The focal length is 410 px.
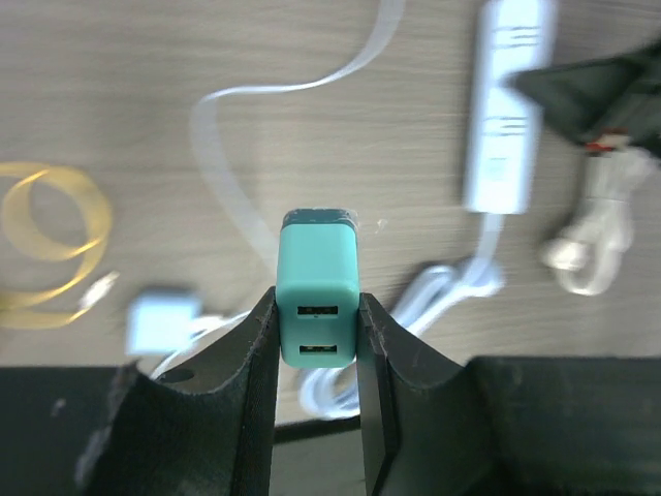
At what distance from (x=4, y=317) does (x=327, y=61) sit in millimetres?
303

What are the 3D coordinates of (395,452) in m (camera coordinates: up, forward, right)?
(-0.036, 0.071, 0.011)

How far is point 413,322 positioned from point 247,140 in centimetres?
21.9

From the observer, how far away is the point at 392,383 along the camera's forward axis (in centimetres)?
7.4

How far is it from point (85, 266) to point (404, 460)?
297mm

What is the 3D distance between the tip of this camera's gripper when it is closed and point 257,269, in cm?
19.4

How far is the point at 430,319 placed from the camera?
38.6cm

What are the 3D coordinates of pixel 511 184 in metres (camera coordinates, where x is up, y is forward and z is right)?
(0.058, 0.354, 0.158)

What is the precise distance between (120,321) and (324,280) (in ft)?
0.819

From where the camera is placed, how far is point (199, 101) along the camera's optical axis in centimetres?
29.5

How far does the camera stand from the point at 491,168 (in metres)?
0.353

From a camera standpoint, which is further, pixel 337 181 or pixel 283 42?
pixel 337 181

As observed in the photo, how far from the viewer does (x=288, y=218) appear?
148 millimetres

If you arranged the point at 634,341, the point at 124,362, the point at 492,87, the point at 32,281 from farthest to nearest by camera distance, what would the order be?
the point at 634,341 > the point at 492,87 > the point at 124,362 > the point at 32,281

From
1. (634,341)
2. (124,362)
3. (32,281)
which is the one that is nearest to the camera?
(32,281)

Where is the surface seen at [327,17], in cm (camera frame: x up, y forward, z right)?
(18.0, 31.0, -0.3)

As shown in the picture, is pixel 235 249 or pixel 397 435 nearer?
pixel 397 435

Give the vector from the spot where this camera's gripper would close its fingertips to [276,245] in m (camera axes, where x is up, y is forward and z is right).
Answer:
(0.022, 0.186, -0.042)

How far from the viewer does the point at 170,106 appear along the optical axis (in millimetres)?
290

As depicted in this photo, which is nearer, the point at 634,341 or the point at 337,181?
the point at 337,181

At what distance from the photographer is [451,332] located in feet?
1.351

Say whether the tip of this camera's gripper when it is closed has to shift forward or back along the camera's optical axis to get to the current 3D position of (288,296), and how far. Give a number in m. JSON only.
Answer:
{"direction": "back", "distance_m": 0.025}

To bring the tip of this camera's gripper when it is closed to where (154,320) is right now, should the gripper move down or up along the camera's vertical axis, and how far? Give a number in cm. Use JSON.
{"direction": "down", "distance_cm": 3.3}

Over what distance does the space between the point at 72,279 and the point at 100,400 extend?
1.020 ft

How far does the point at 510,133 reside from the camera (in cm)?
34.3

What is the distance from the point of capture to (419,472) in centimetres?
6.3

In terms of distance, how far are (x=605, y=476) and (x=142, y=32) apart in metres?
0.331
